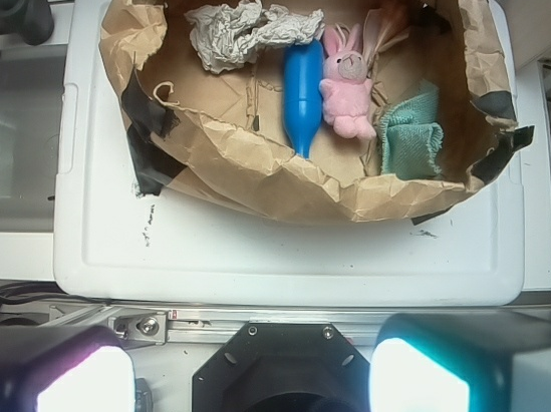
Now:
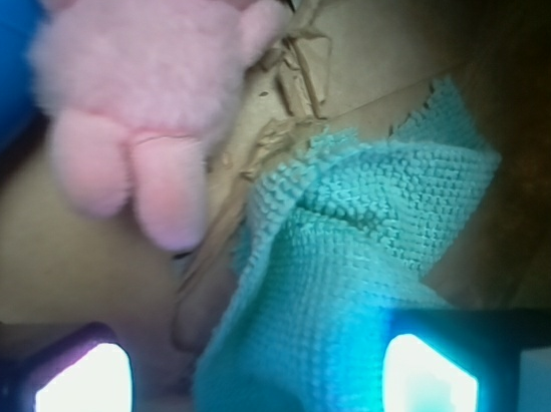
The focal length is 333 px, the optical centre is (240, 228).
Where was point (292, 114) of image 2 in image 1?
[380, 106]
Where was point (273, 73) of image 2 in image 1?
[371, 96]
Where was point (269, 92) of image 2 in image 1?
[372, 101]
